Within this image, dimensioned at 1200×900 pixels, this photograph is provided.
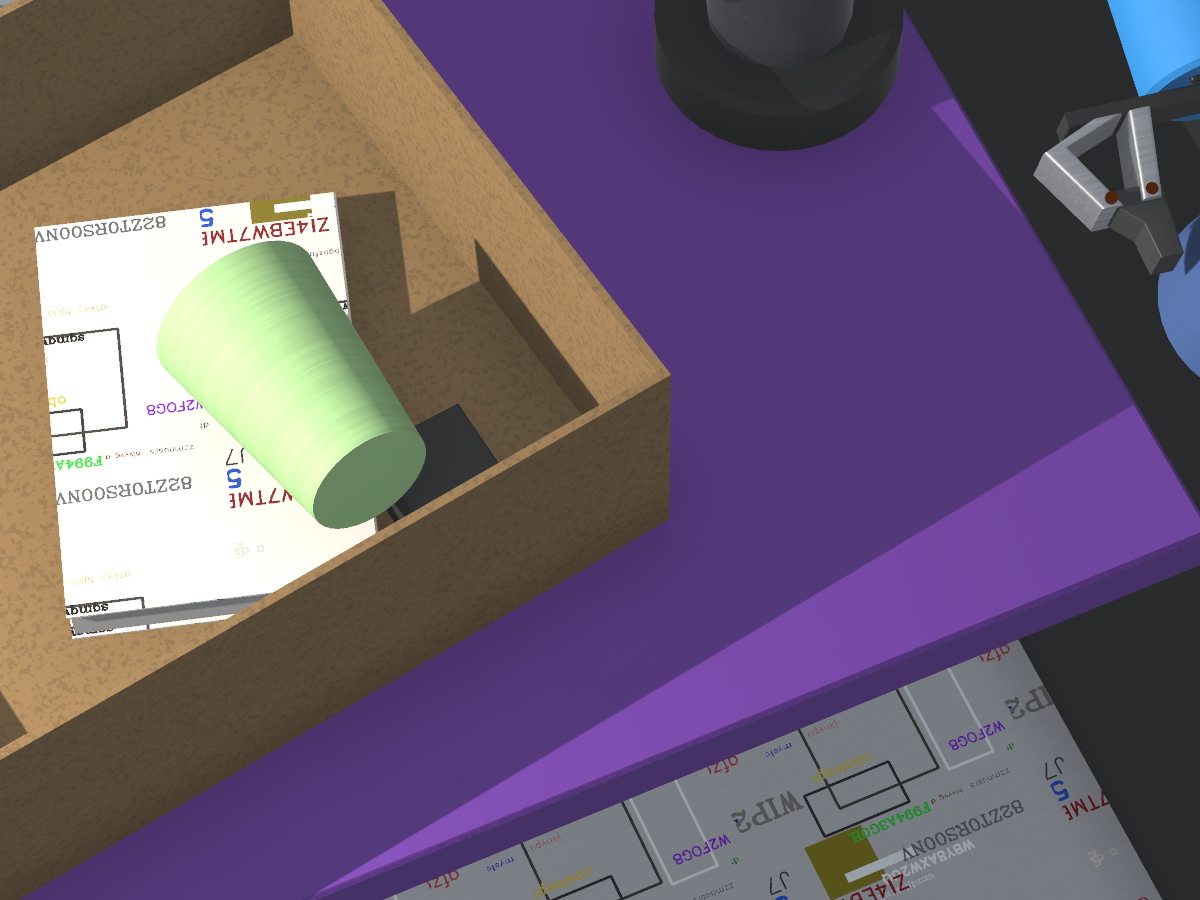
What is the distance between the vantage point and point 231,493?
170.3 cm

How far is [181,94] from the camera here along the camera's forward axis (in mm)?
1824

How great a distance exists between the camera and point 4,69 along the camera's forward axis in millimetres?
1733

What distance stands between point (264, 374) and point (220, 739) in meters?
0.147

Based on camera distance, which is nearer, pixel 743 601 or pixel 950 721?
pixel 743 601

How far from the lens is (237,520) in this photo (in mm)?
1697

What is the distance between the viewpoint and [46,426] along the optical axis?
1.742 meters

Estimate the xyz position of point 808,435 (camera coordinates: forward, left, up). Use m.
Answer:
(1.740, -0.088, 0.006)

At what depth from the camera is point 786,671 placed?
5.532 ft

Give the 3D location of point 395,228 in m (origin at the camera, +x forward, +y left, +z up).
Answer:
(1.789, 0.089, 0.096)

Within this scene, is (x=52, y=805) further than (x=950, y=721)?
No

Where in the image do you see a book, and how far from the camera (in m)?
[147,442], 1.715 m

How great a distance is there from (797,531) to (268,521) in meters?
0.220

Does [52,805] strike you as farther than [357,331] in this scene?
No

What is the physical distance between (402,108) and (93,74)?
0.138m

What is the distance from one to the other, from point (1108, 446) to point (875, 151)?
0.176 metres

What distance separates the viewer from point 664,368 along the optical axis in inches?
63.70

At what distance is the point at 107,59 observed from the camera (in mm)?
1771
